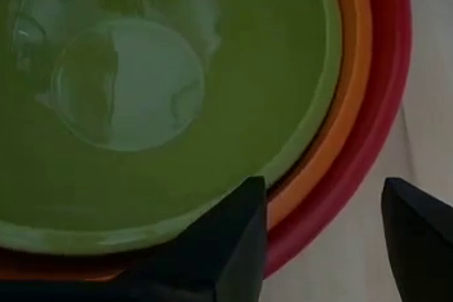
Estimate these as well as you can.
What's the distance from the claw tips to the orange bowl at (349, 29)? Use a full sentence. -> The Euclidean distance from the gripper fingertips to the orange bowl at (349, 29) is 0.081m.
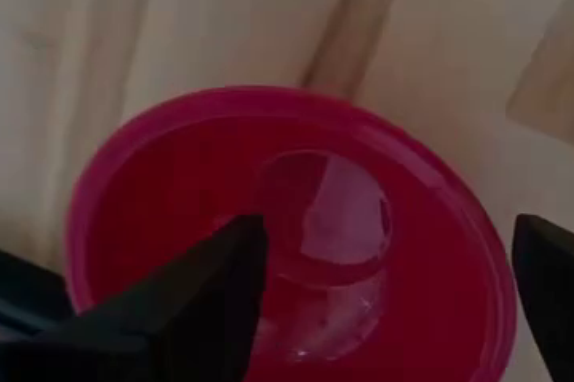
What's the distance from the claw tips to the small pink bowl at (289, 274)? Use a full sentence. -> The Euclidean distance from the gripper fingertips to the small pink bowl at (289, 274) is 0.066m.
